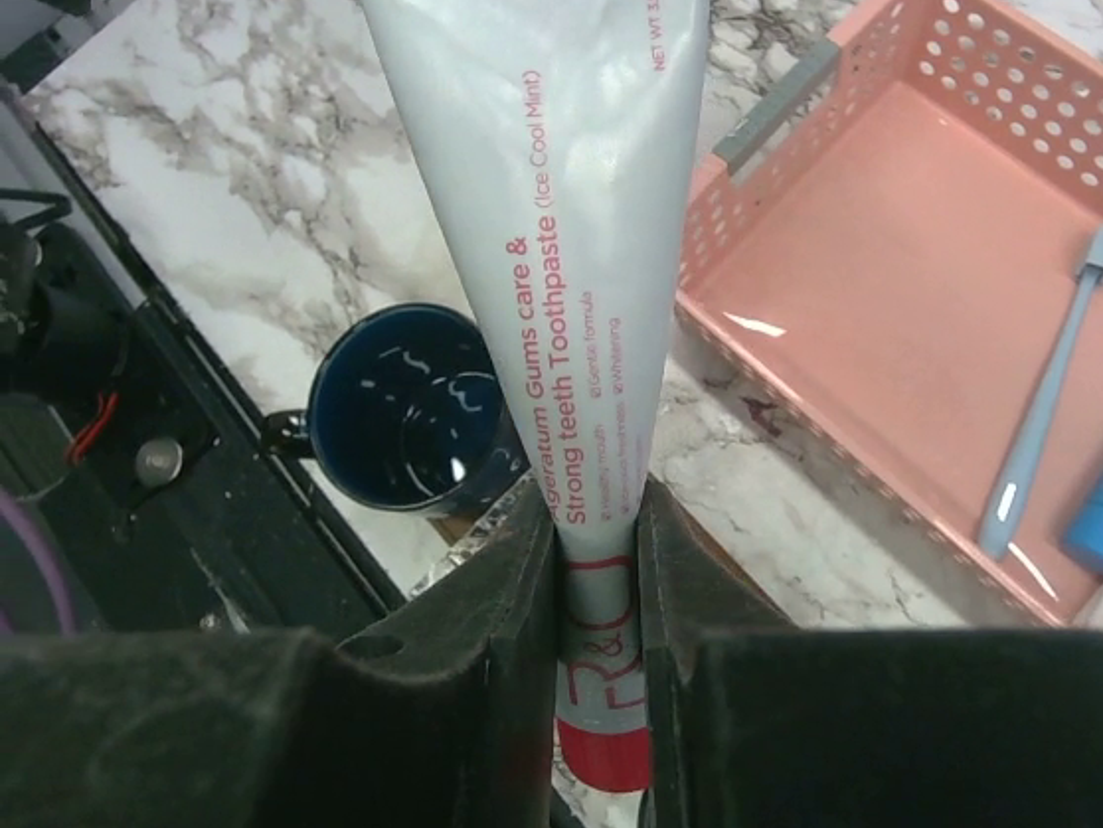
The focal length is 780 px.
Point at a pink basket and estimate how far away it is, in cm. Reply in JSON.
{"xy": [898, 212], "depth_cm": 42.7}
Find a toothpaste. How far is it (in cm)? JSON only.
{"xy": [542, 38], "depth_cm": 10.2}
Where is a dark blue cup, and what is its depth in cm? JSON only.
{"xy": [406, 423], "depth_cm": 39.8}
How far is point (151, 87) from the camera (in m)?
0.525
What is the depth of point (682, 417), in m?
0.421
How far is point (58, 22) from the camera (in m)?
0.573
